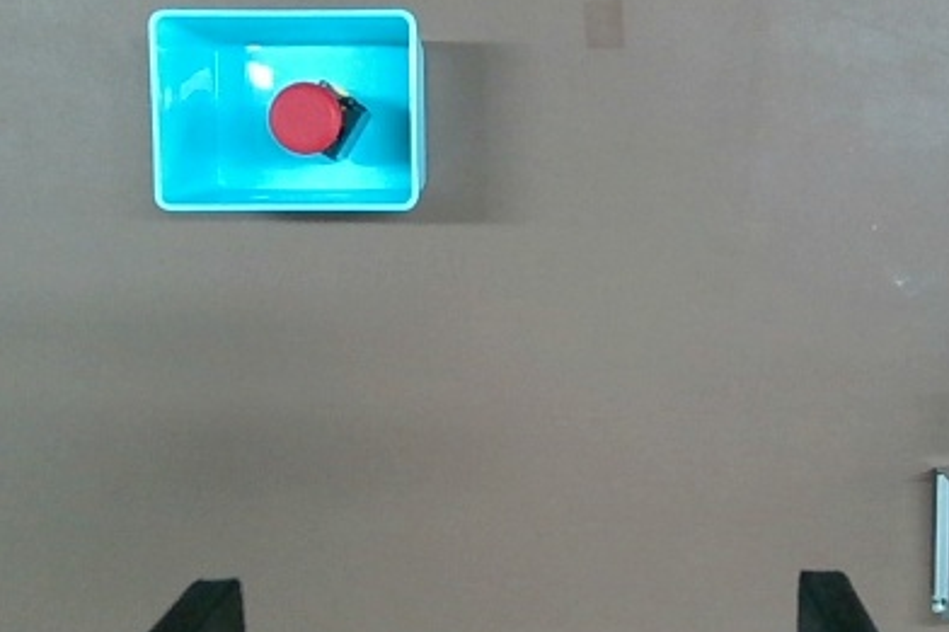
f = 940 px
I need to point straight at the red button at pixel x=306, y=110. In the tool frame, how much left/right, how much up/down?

140mm left / 103mm up

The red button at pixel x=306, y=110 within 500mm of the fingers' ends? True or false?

true

